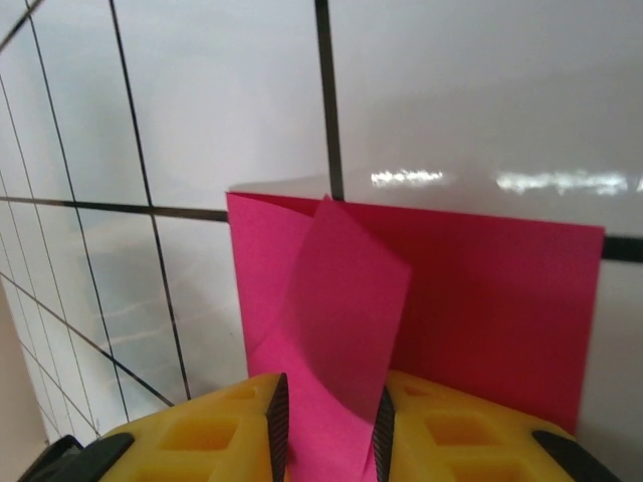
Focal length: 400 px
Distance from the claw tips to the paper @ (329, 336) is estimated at 1.3 centimetres.
